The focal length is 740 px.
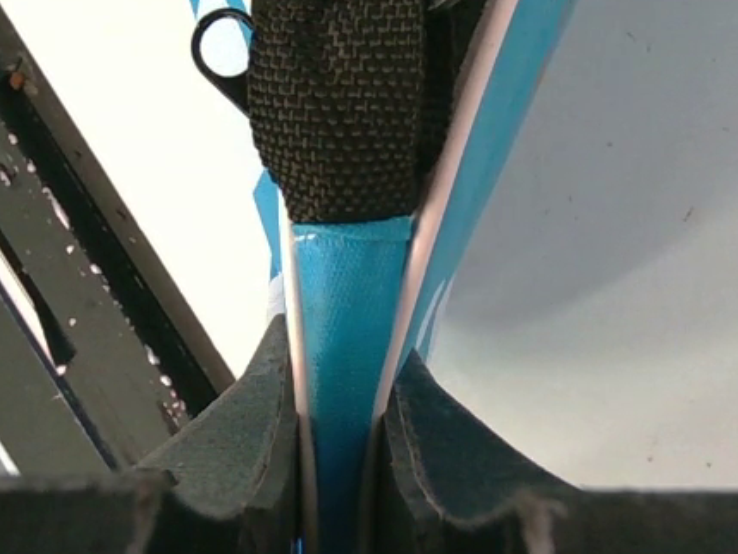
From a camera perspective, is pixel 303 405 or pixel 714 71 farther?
pixel 714 71

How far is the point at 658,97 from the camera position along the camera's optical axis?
0.905 ft

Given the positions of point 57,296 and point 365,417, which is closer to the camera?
point 365,417

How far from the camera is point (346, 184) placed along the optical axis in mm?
83

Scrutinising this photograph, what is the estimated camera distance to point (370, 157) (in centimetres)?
8.2

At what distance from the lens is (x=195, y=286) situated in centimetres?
35.8

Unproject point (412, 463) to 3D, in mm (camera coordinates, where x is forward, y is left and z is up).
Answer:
(81, -5, -20)

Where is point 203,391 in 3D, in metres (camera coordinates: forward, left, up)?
(0.371, 0.083, -0.057)

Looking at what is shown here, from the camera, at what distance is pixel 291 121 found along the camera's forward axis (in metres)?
0.081

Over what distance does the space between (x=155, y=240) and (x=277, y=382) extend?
0.889 ft

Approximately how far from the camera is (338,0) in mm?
79

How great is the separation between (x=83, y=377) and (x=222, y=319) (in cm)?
9.2

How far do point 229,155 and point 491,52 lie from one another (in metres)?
0.266

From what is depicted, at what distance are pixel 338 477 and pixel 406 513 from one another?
0.032m

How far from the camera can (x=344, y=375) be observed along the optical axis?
93 millimetres

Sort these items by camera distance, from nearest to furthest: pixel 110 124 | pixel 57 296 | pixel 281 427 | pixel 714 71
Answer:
pixel 281 427 < pixel 714 71 < pixel 110 124 < pixel 57 296

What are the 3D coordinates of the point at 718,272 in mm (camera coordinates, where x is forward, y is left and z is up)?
(281, -131, 2)

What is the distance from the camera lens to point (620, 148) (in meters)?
0.284

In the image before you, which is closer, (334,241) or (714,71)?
(334,241)

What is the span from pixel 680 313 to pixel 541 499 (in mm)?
276

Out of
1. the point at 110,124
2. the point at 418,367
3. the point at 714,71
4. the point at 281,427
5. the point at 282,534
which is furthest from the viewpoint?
the point at 110,124

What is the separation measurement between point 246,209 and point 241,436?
10.27 inches

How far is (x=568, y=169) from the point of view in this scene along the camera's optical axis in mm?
291
